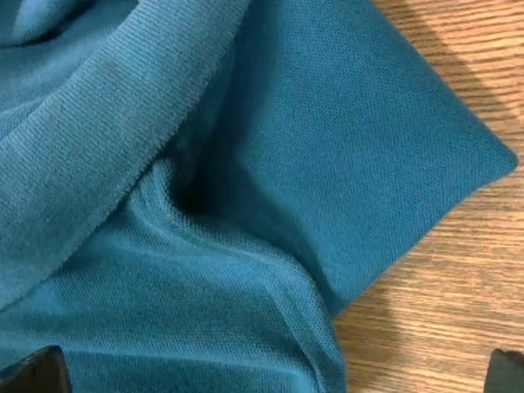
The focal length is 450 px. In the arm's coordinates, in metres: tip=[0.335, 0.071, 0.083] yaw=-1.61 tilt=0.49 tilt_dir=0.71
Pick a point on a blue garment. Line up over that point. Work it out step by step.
Blue garment: pixel (150, 171)
Spot straight below the gripper: (359, 285)
Offset right in the picture ≈ -0.078 m
Offset up in the picture ≈ 0.042 m
Picture right, in the arm's axes = (cos(yaw), sin(yaw)) = (cos(-1.61), sin(-1.61)) = (-0.039, -0.999)
Picture up, in the arm's axes = (-sin(yaw), cos(yaw)) = (0.999, -0.039)
Move = offset right · picture right + offset up · picture up = -0.078 · (-0.039, -0.999) + 0.042 · (0.999, -0.039) = (0.045, 0.076) m
Goal = tip + move = (0.335, 0.071) + (0.045, 0.076) = (0.380, 0.147) m
Length of the move = √(0.045² + 0.076²) = 0.088 m
Lined up already (within 0.02 m)? 0.088 ≥ 0.02, so no
